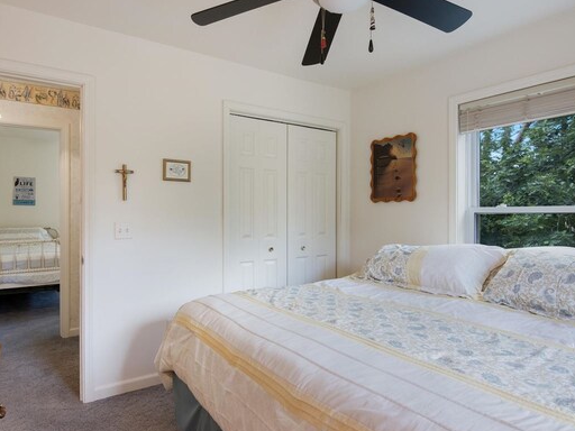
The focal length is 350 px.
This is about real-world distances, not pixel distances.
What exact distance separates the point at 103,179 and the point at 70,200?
153 centimetres

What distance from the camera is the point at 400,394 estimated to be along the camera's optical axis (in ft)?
3.01

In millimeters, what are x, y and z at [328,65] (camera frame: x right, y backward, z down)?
(326, -2856, -1210)

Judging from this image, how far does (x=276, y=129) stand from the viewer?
10.1 ft

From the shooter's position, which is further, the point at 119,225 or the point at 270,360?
the point at 119,225

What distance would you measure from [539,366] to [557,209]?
1565 millimetres

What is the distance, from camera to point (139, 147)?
2.36 meters

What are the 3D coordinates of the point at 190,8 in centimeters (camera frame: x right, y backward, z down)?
(-57, -201, -120)

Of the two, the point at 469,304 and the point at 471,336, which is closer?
the point at 471,336

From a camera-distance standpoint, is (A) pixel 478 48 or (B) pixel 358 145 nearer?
(A) pixel 478 48

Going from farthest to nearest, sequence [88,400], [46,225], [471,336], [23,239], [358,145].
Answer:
1. [46,225]
2. [23,239]
3. [358,145]
4. [88,400]
5. [471,336]

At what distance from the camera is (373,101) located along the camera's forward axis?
10.7ft

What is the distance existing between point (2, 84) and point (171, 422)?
3314 millimetres

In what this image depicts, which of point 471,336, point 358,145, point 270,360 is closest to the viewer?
point 270,360

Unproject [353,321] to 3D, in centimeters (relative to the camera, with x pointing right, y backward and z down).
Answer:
(27, -152, 45)

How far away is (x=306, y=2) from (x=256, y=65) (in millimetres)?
922

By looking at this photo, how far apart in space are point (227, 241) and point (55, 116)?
7.37 feet

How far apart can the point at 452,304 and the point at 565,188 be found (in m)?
1.18

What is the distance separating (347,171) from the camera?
347cm

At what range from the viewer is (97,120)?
2204mm

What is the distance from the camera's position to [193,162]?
8.49 feet

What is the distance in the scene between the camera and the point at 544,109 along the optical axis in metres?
2.29

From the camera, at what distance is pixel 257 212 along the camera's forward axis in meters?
2.97
